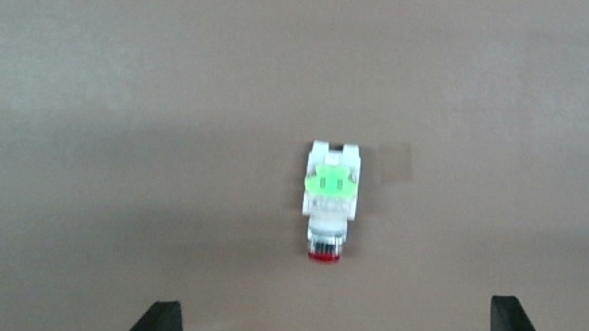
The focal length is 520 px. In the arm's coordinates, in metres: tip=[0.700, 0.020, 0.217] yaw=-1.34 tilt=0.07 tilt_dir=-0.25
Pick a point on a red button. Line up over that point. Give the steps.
Red button: at (330, 199)
Going straight down, the gripper lands at: (348, 197)
Gap right in the image: about -0.014 m
Gap up in the image: about -0.002 m
Image right, in the arm's axes = (cos(yaw), sin(yaw)) = (cos(-1.34), sin(-1.34)) = (0.229, -0.973)
Image up, in the arm's axes = (-sin(yaw), cos(yaw)) = (0.973, 0.229)
Move = gap right * image right + gap up * image up = -0.014 * (0.229, -0.973) + (-0.002) * (0.973, 0.229) = (-0.005, 0.013) m
New position = tip + move = (0.700, 0.020) + (-0.005, 0.013) = (0.695, 0.033) m
Length of the move = sqrt((-0.005)^2 + 0.013^2) = 0.014 m
Already lined up (within 0.02 m)? 0.014 < 0.02, so yes
